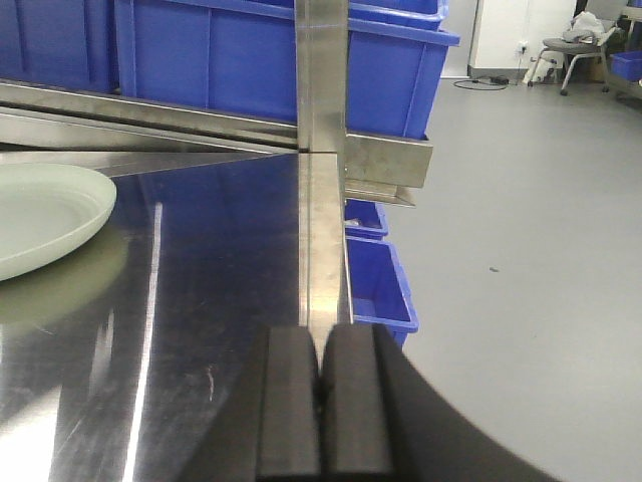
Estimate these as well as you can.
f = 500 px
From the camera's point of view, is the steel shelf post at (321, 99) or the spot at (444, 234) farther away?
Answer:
The spot at (444, 234)
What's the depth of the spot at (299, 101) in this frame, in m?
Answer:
Roughly 0.638 m
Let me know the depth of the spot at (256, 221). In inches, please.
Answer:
Roughly 19.0 in
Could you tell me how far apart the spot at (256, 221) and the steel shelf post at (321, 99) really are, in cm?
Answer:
Roughly 22.8 cm
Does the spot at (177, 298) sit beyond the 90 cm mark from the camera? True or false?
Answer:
False
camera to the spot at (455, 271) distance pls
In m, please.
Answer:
Roughly 1.930 m
